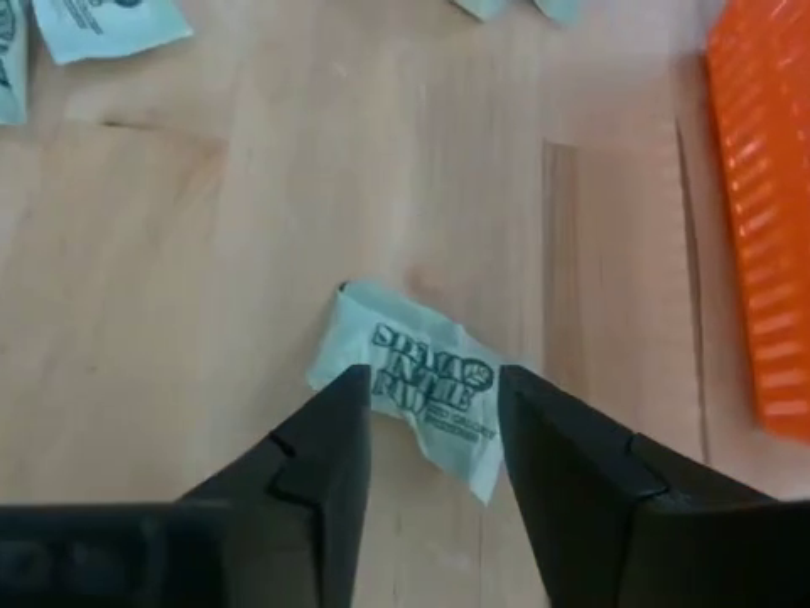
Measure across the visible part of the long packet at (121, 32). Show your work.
Physical span ≈ 3.6 cm
Opposite edges: (41, 32), (191, 32)
Span in pixels = 191 - 41 = 150 px
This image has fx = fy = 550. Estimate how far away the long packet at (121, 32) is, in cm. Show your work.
Distance = focal length · physical span / span in pixels = 550 · 3.6 / 150 = 13.2 cm
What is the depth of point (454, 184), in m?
0.150
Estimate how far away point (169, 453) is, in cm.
12.3
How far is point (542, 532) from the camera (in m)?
0.085
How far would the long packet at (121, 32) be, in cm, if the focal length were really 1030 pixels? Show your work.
Distance = focal length · physical span / span in pixels = 1030 · 3.6 / 150 = 24.7 cm
